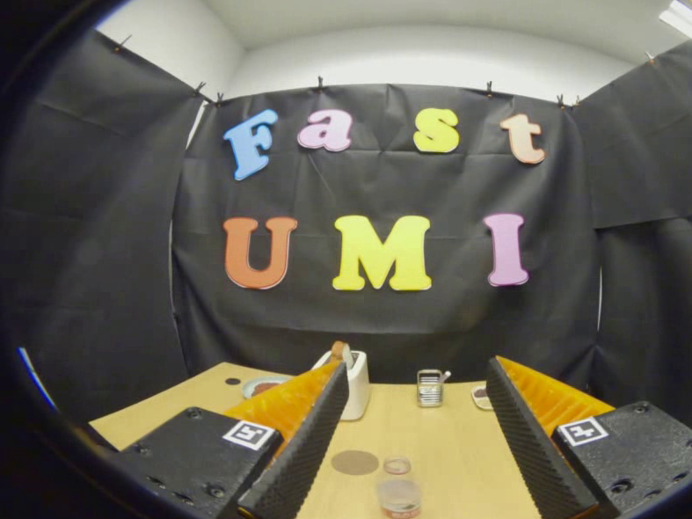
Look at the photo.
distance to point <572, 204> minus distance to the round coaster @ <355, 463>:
39.4 cm
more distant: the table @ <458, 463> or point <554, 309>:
point <554, 309>
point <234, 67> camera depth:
157.5 cm
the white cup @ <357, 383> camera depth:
62.8 cm
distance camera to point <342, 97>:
116.5 cm
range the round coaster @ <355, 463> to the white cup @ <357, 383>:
22.9 cm
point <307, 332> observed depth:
98.8 cm
